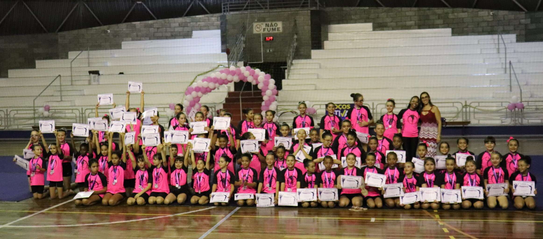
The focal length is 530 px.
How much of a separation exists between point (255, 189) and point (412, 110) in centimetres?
301

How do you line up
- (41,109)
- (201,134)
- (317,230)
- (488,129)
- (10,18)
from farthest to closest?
(10,18), (41,109), (488,129), (201,134), (317,230)

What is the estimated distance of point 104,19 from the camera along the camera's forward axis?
22750 millimetres

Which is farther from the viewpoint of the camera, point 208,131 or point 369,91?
point 369,91

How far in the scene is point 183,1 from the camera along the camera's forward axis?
22.5 metres

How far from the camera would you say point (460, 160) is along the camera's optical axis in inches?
325

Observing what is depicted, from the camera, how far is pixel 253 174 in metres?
8.63

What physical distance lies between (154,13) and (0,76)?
6752 mm

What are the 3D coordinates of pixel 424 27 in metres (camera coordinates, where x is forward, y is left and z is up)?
(20.31, -5.85, 3.52)

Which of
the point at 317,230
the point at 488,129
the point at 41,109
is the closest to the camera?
the point at 317,230

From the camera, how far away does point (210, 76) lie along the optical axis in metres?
16.0

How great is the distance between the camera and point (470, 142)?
559 inches

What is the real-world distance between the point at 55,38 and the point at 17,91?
3.24 meters

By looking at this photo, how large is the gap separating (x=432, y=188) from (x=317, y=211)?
174cm

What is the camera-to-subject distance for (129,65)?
2036cm

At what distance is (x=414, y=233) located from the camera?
6617 millimetres

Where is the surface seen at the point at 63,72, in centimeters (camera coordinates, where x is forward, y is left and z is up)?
(2061, 809, 181)

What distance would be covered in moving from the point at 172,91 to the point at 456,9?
36.2 ft

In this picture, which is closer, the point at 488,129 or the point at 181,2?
the point at 488,129

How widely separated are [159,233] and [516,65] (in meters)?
15.0

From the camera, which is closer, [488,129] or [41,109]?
[488,129]

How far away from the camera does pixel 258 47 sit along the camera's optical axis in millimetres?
19641

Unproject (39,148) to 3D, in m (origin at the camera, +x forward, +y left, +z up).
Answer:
(9.18, 4.03, -0.50)
